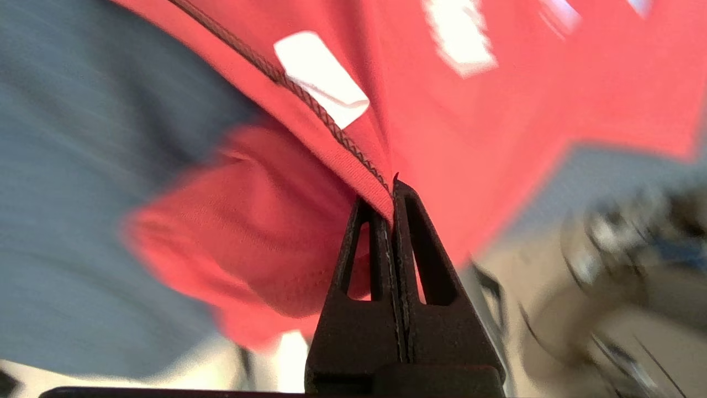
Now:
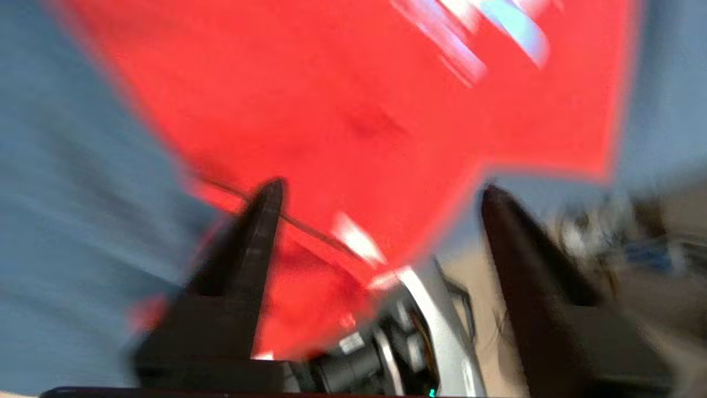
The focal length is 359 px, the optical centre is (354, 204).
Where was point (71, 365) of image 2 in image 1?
[93, 334]
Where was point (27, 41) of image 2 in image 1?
out of view
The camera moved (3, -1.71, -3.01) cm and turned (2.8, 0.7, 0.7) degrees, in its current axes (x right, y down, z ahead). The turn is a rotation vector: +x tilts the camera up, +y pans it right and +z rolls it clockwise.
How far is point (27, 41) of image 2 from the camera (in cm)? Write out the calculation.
Same point in image 1: out of view, so can't triangulate
Depth by eye ≈ 14.7 cm
